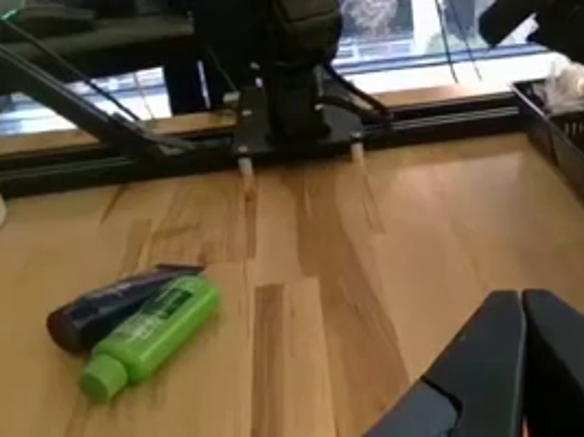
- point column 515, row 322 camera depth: 8.8 cm.
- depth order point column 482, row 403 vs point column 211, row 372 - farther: Point column 211, row 372.
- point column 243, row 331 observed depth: 47.6 cm.
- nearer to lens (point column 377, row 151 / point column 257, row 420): Point column 257, row 420.
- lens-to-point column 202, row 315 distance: 47.8 cm.
